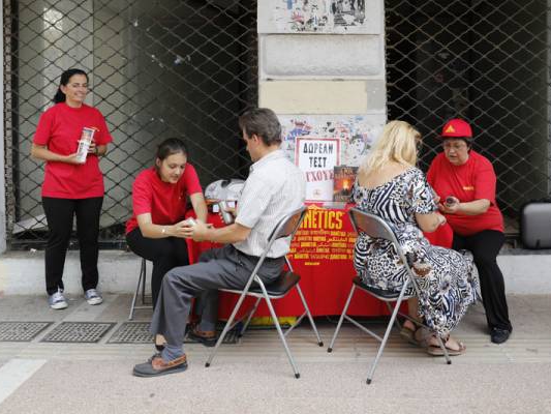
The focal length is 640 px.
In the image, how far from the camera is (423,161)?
7879 millimetres

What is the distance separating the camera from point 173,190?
14.1ft

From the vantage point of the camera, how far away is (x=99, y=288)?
5.44 meters

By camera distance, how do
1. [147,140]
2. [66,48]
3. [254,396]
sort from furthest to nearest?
1. [147,140]
2. [66,48]
3. [254,396]

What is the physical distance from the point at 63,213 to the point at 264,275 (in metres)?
2.00

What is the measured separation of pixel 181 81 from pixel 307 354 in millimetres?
5163

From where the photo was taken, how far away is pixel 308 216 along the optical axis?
4298mm

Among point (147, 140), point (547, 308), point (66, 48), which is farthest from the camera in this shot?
point (147, 140)

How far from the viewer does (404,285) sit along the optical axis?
364 cm

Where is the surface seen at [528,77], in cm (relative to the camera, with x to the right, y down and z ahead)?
(280, -144, 712)

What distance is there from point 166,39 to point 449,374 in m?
5.71

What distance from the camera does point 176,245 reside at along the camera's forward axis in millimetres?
4266

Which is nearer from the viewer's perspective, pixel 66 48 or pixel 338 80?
pixel 338 80

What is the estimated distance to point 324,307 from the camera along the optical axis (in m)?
4.37

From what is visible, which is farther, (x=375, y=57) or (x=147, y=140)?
(x=147, y=140)

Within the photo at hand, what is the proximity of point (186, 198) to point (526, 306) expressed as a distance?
9.09 feet

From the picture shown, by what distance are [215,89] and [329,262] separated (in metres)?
5.75

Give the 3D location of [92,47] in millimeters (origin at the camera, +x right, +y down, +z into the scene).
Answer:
(-1805, -1575, 6260)

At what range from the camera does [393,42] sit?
9.57m

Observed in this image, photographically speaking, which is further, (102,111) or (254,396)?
(102,111)

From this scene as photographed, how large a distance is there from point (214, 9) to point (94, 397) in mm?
5496

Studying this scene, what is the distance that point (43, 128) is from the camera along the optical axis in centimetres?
481

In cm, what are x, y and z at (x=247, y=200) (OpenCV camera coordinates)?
(-15, -4, 349)
